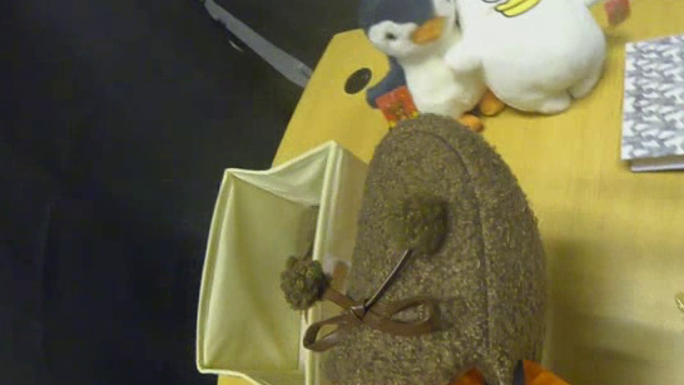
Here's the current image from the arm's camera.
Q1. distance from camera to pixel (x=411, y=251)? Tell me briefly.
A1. Pixel (x=411, y=251) is at a depth of 6 in.

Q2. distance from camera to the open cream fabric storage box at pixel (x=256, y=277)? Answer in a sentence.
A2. The open cream fabric storage box at pixel (x=256, y=277) is at a depth of 20 in.

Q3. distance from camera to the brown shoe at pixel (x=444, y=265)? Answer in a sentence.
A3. The brown shoe at pixel (x=444, y=265) is at a depth of 6 in.

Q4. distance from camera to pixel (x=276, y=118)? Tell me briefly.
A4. Pixel (x=276, y=118) is at a depth of 46 in.

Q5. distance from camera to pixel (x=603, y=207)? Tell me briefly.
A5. Pixel (x=603, y=207) is at a depth of 14 in.

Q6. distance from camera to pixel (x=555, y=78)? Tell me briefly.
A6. Pixel (x=555, y=78) is at a depth of 15 in.

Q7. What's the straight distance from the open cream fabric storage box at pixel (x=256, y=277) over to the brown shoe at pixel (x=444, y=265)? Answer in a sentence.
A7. The distance separating the open cream fabric storage box at pixel (x=256, y=277) and the brown shoe at pixel (x=444, y=265) is roughly 16 in.

